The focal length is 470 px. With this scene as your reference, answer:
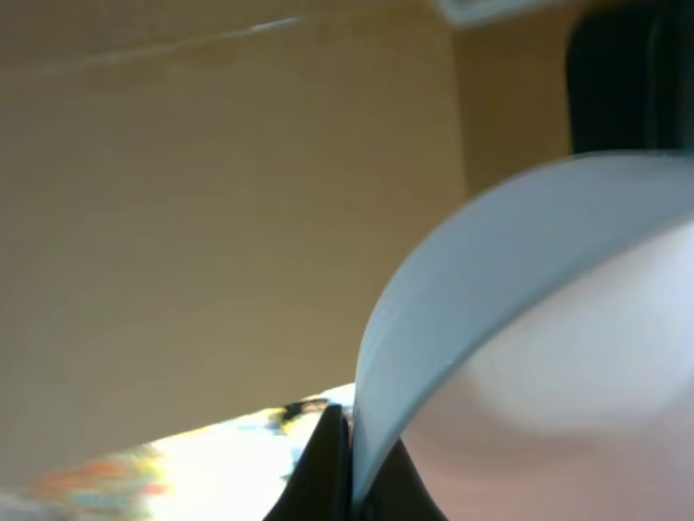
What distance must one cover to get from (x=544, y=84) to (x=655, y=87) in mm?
109

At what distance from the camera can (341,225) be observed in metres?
0.50

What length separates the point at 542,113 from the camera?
0.35 meters

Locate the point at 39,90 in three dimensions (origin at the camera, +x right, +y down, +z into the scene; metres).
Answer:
(-0.270, -0.149, 0.419)

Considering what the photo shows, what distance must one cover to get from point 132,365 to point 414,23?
0.45 meters

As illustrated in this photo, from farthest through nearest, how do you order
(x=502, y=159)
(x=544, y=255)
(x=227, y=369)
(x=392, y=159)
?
(x=227, y=369) > (x=392, y=159) > (x=502, y=159) > (x=544, y=255)

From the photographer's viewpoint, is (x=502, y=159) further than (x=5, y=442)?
No

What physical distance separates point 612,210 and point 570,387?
77 millimetres

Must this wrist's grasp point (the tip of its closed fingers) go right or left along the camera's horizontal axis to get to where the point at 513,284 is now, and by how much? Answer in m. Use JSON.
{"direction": "right", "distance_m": 0.022}

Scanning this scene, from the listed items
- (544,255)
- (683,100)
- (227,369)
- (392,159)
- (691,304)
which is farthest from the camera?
(227,369)

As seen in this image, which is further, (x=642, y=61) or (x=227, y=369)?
(x=227, y=369)

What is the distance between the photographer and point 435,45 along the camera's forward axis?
454mm

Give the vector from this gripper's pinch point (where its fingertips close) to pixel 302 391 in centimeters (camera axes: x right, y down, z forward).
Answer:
(-5.3, 11.8, 45.2)

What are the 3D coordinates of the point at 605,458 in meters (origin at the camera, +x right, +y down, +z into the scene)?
(0.075, 0.057, 0.132)

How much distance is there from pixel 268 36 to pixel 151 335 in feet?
1.05

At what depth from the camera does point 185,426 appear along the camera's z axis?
0.53 meters

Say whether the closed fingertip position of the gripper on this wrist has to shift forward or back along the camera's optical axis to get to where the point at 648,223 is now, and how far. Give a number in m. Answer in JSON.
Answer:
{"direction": "back", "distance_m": 0.034}

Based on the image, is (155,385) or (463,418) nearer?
(463,418)

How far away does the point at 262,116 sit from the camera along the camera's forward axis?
17.85 inches

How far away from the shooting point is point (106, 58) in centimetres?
42.0

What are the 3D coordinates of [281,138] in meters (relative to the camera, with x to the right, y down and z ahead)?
(-0.064, -0.119, 0.462)

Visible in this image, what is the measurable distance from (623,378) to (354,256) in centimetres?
39.2

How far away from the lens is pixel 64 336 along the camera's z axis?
48.1 cm

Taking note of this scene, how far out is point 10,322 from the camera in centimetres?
46.9

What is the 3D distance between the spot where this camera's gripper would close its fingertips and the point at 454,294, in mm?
35

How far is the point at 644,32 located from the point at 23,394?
60.4cm

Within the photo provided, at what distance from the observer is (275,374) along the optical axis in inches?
21.09
